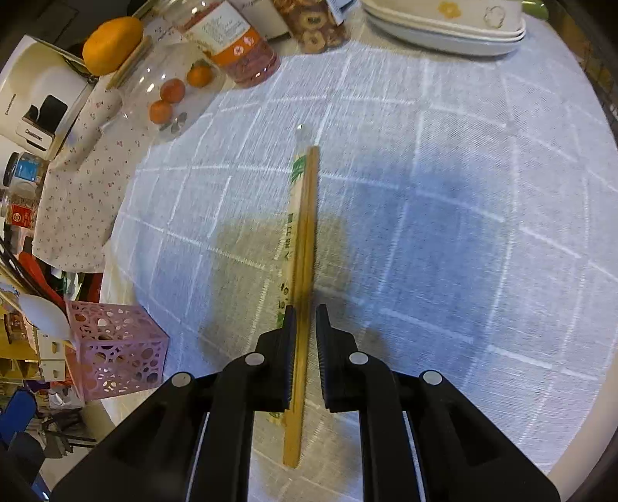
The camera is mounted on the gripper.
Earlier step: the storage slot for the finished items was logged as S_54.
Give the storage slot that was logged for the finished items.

The logged storage slot was S_54.

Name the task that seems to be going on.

Picking up chopsticks or thin sticks

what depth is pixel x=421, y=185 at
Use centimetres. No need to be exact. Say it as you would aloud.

twelve centimetres

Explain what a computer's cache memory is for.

Cache memory keeps frequently used data close to the processor so it can be reached quickly.

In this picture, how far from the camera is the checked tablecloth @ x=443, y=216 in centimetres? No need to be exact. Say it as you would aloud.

twelve centimetres

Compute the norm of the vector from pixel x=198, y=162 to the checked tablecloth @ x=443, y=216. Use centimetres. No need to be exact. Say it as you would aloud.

twenty-two centimetres

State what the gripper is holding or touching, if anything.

No clear grip; thin sticks lie between its jaws

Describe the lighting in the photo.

The lighting is soft and somewhat dim, with shadows on the cloth near the middle.

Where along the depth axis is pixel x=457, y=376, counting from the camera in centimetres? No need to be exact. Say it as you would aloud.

ten centimetres

